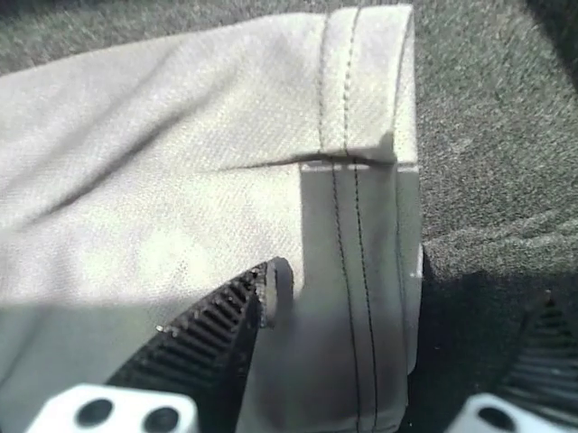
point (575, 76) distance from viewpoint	0.138 m
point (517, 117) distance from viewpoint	0.143 m
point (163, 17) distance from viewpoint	0.138 m
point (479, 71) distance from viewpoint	0.139 m
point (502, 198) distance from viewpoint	0.152 m
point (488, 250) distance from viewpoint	0.159 m
